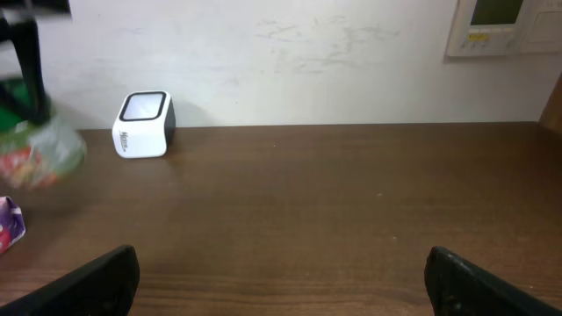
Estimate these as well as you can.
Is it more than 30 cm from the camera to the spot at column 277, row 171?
Yes

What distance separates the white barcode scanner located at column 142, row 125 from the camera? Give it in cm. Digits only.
49.4

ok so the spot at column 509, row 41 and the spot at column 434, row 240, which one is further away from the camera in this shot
spot at column 509, row 41

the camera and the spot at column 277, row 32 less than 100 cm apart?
Yes

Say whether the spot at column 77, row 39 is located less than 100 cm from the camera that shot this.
Yes

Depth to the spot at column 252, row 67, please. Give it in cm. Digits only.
56.8

